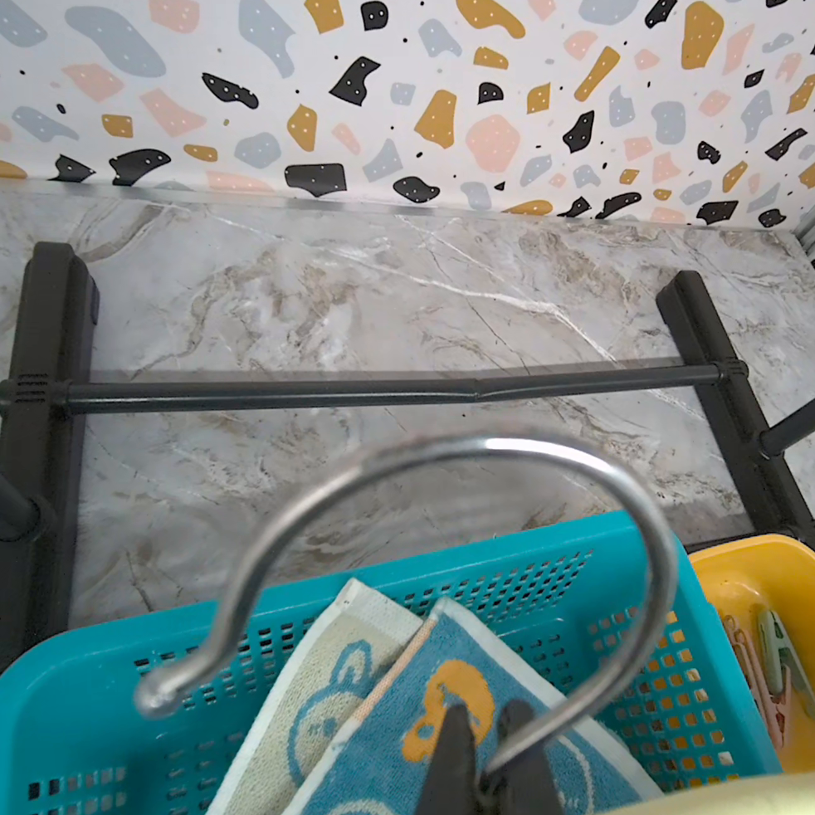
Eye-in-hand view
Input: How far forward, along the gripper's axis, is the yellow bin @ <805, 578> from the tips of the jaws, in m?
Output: 0.268 meters
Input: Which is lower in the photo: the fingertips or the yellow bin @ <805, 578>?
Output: the fingertips
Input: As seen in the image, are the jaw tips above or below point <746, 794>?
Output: above
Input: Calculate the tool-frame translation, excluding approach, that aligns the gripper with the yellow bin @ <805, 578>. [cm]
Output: right by 24.9 centimeters, then down by 20.9 centimeters
